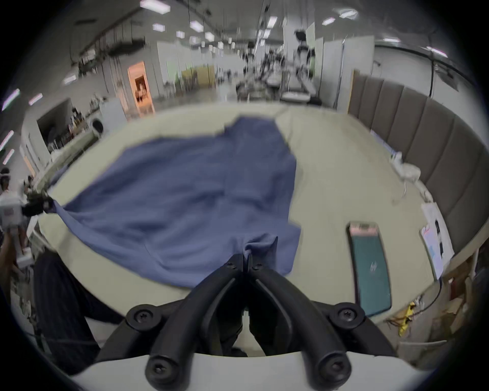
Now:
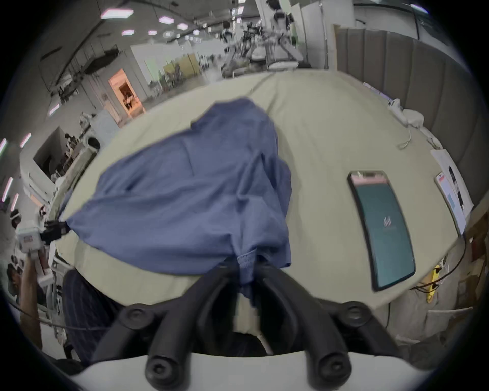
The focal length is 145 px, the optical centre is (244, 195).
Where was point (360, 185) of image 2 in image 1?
[355, 235]
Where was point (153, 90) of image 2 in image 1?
[167, 91]
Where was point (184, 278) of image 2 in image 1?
hidden
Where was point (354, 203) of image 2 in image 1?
[348, 248]
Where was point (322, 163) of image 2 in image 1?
[326, 209]
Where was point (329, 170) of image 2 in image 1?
[331, 216]
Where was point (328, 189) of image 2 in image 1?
[328, 233]
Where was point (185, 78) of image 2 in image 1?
[199, 87]
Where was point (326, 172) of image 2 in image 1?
[328, 218]
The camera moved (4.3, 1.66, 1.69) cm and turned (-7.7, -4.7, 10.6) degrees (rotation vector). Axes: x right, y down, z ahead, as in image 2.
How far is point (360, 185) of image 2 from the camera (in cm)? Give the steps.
Match in image 1: (355, 235)
Lens distortion: too large to triangulate
Estimated depth ≈ 16.9 cm
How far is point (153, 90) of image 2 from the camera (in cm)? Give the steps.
Match in image 1: (167, 91)
Lens distortion: too large to triangulate
Estimated depth ≈ 464.0 cm
